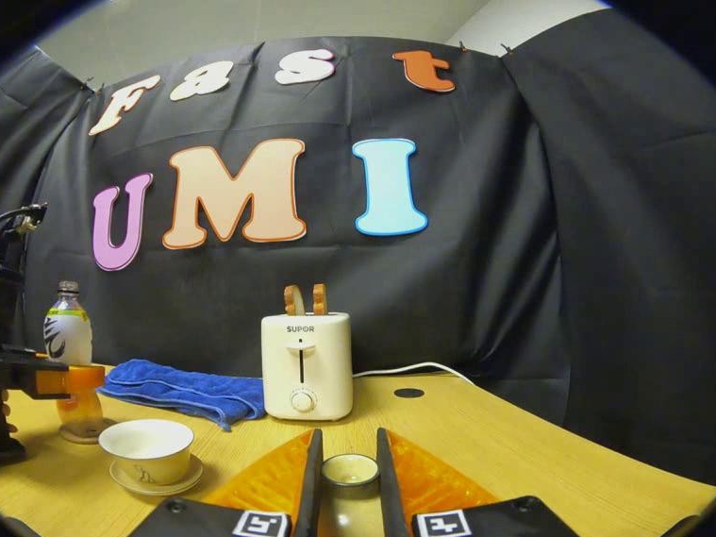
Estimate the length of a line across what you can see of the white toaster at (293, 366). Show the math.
Actual size: about 13.4 cm
Endpoints: (262, 368), (351, 365)
Size in pixels = sqrt((351 - 262)^2 + (368 - 365)^2) = 89 px
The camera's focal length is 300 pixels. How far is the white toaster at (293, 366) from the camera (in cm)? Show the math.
Distance from the camera = focal length * actual size / size in pixels = 300 * 13.4 / 89 = 45.2 cm
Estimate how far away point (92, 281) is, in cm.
75.2
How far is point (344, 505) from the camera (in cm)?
9.1
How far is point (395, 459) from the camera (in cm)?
10.6
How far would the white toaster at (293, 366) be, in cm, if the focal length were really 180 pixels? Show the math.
Distance from the camera = focal length * actual size / size in pixels = 180 * 13.4 / 89 = 27.1 cm
